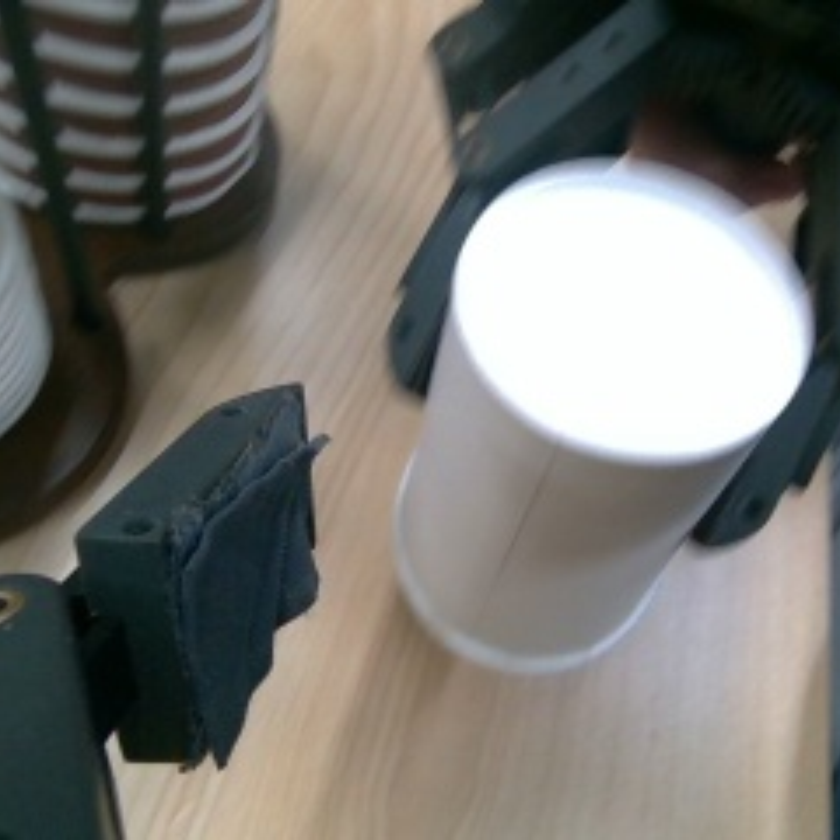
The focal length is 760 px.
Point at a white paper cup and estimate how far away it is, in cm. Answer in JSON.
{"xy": [624, 348], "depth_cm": 11.1}
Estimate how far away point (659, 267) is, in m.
0.120
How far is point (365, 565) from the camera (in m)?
0.220
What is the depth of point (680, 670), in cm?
23.9
